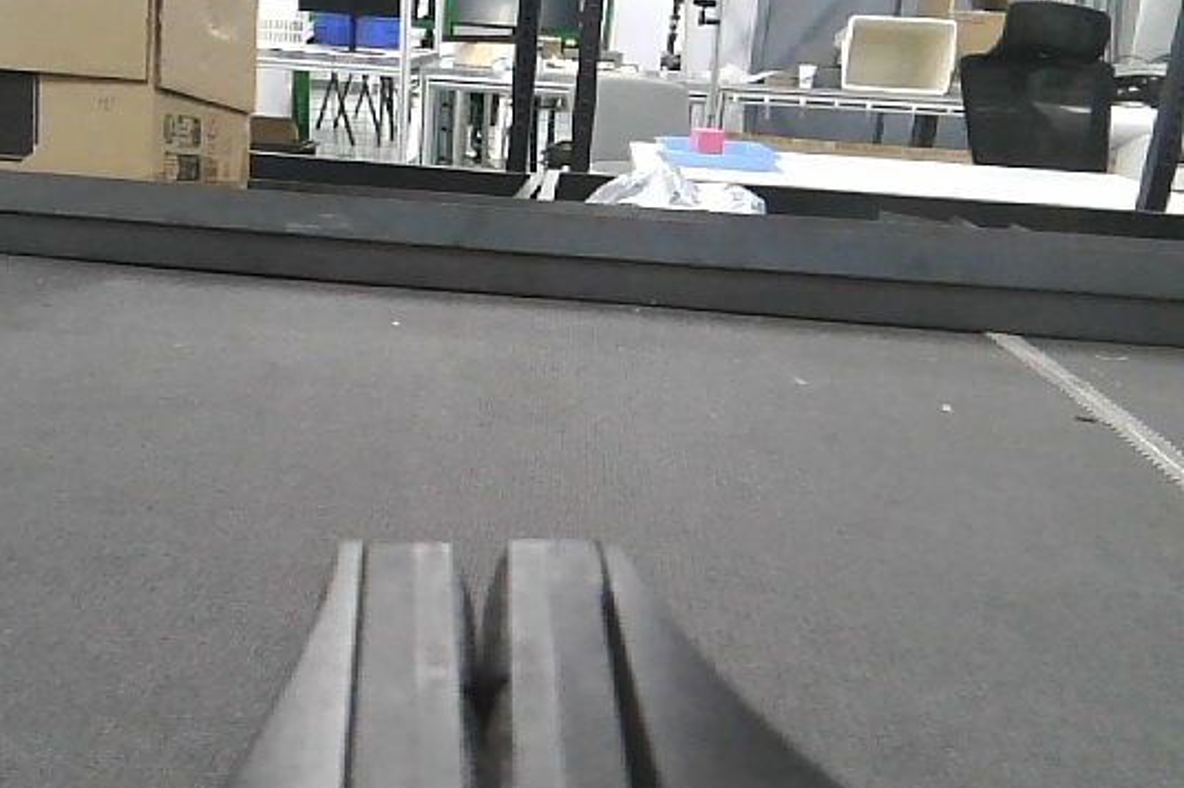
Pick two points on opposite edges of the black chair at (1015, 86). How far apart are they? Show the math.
Real span ≈ 36.9 cm
Opposite edges: (962, 86), (1114, 86)
Span in the image = 1114 − 962 = 152 px
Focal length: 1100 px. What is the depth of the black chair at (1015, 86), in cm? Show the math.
Depth = focal length × real span ÷ span in the image = 1100 × 36.9 ÷ 152 = 267.0 cm
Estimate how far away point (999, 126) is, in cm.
260.7
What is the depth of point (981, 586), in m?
0.497
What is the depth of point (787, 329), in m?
0.886
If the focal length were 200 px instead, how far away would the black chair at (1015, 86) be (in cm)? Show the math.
Depth = focal length × real span ÷ span in the image = 200 × 36.9 ÷ 152 = 48.6 cm
